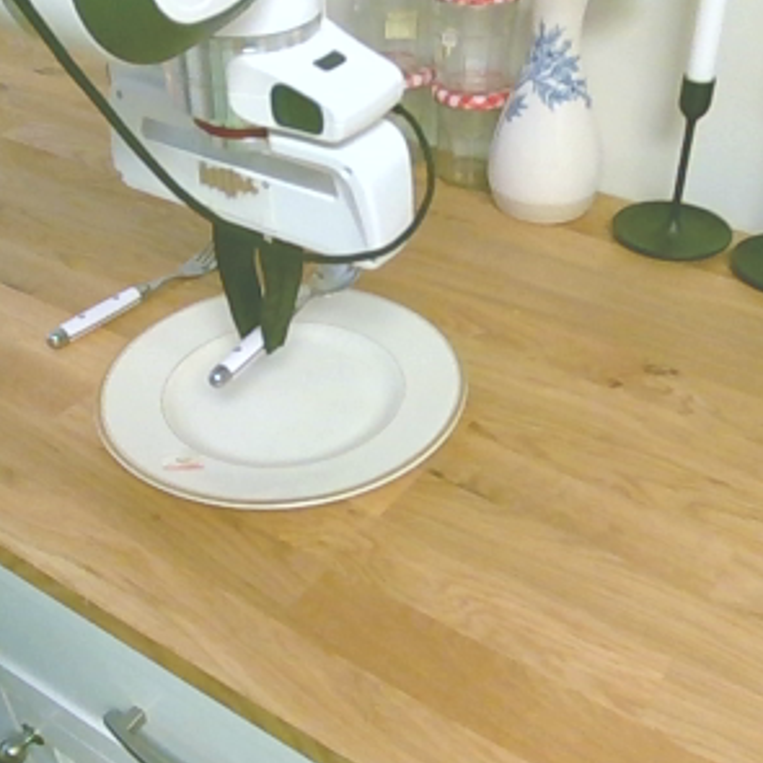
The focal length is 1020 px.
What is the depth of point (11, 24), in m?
0.457
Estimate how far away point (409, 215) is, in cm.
57.9
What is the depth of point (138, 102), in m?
0.597
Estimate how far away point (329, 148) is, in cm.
53.2
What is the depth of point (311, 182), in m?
0.564
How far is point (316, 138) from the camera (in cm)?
53.2
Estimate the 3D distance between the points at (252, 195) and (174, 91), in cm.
7.3
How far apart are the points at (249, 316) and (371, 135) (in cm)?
17.3
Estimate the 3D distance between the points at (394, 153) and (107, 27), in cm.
17.5
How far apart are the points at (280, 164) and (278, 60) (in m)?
0.066
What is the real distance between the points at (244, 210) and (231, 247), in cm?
4.0
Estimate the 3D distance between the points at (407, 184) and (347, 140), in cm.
5.1
